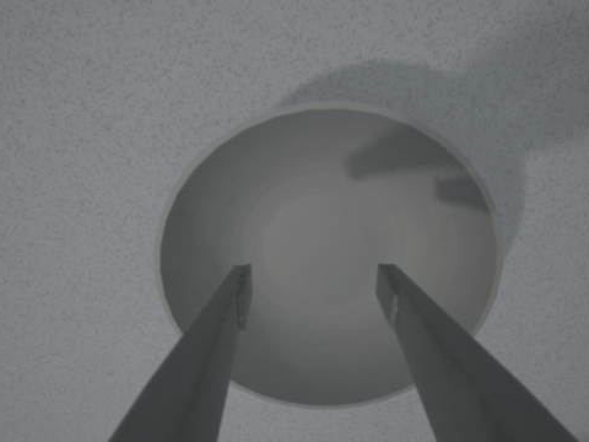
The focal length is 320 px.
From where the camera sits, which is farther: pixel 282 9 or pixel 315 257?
pixel 315 257

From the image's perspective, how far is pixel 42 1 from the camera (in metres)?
0.156

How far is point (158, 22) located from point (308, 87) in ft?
0.265

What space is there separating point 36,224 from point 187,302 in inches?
4.44

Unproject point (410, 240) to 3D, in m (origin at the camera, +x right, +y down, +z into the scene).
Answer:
(0.067, 0.011, 0.187)

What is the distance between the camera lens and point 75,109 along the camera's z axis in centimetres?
17.4

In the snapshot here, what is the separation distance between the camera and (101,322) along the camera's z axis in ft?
0.729

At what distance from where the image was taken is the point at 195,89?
16.9 cm

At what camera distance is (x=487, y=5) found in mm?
154

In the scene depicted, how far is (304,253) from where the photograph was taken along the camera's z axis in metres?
0.196

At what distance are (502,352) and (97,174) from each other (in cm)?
28.8

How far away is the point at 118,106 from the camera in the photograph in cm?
17.3

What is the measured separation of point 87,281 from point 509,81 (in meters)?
0.275

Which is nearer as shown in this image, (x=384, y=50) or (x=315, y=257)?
(x=384, y=50)

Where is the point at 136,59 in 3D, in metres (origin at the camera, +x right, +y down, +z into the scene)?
(-0.082, -0.083, 0.165)

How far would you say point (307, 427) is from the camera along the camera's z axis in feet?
0.831
